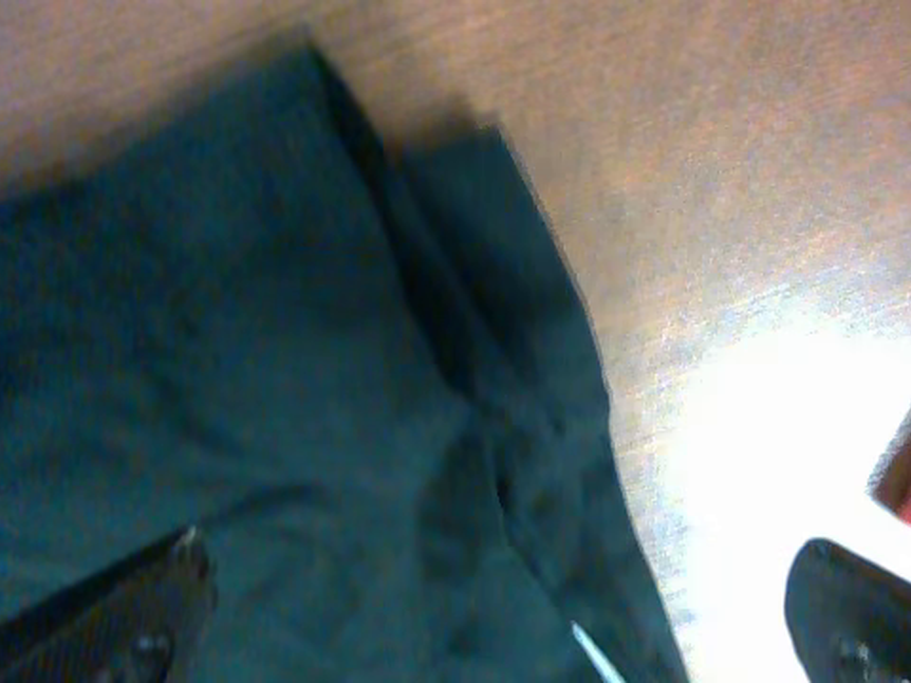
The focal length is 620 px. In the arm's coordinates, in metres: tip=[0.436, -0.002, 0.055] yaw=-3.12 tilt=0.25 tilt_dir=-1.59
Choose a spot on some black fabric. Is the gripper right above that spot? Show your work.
Black fabric: pixel (245, 340)
Going straight down, the gripper lands at: (498, 425)
Offset right in the picture ≈ -0.066 m
Offset up in the picture ≈ 0.022 m
Picture right, in the arm's axes = (cos(yaw), sin(yaw)) = (cos(-3.12), sin(-3.12)) = (-1.000, -0.022)
Picture up, in the arm's axes = (-sin(yaw), cos(yaw)) = (0.022, -1.000)
Move = offset right * picture right + offset up * picture up = -0.066 * (-1.000, -0.022) + 0.022 * (0.022, -1.000) = (0.066, -0.021) m
Goal = tip + move = (0.436, -0.002) + (0.066, -0.021) = (0.502, -0.023) m
Distance to move = sqrt(0.066^2 + (-0.021)^2) = 0.069 m
Lined up (within 0.02 m)? 0.069 >= 0.02, so no
